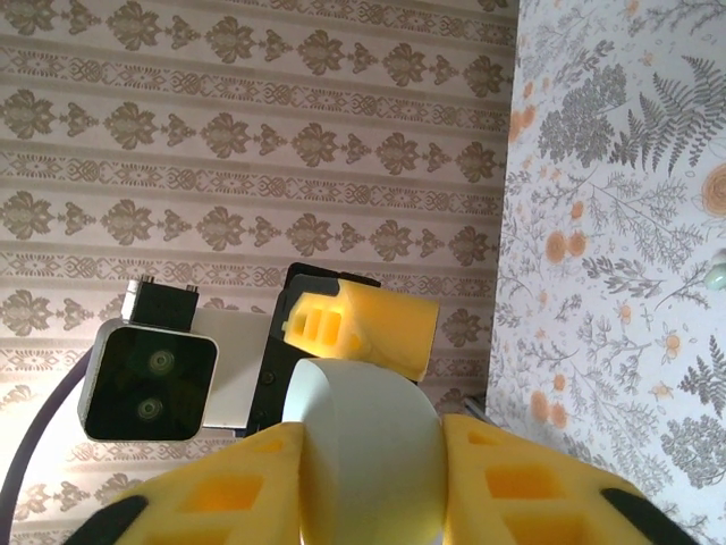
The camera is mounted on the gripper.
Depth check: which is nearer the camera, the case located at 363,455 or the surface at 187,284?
The case located at 363,455

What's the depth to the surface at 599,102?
47.9 cm

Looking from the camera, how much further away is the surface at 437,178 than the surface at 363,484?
66.5 cm

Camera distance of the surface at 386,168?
72.5 cm

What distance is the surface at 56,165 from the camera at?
63.5 cm

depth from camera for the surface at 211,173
67.6 cm

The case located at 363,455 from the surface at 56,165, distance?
74.0 cm

